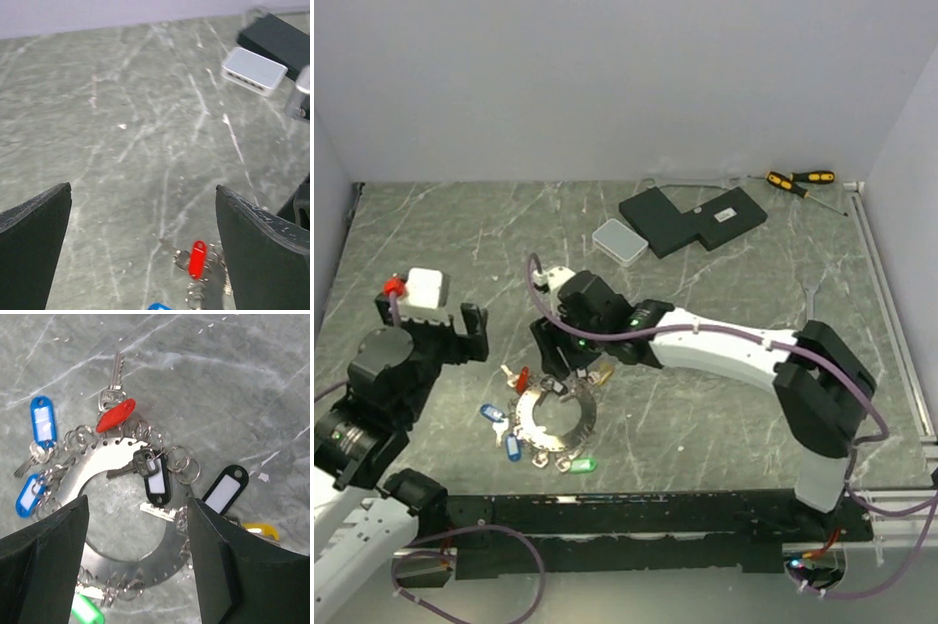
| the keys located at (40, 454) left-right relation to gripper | left |
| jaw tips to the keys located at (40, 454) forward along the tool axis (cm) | 10.2 |
